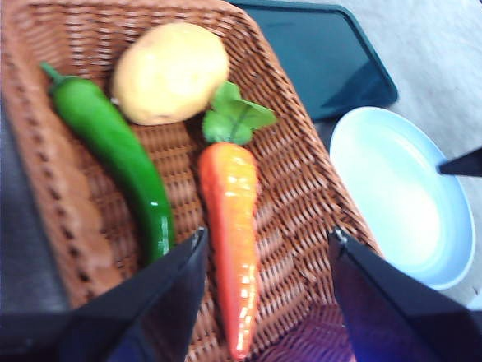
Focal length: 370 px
**How should the gripper move sideways to get away from the carrot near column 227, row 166: to the left or to the right?
(a) right (b) left**
a

**Taking the wicker basket near column 77, row 29 as the fixed target, in which direction, right or left, must the blue plate near column 415, row 210 travel within the frame?
(a) right (b) left**
b

**Can you tell me whether moving the gripper 8 cm forward would bring its fingertips beyond the wicker basket near column 77, row 29?
(a) No (b) Yes**
a

**are your jaws right of the green pepper?
(a) No (b) Yes**
b

**If the blue plate near column 415, row 210 is the reference, is the carrot farther from the camera or closer?
(a) closer (b) farther**
a

